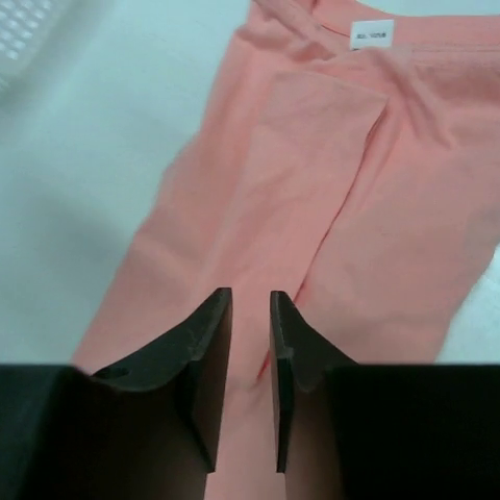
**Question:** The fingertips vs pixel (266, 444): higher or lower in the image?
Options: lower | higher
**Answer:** higher

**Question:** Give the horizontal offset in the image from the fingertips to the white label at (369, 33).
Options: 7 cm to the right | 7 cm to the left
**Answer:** 7 cm to the right

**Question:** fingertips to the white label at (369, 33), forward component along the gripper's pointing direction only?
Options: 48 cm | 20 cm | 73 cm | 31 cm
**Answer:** 20 cm

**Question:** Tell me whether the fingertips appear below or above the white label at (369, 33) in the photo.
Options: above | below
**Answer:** below

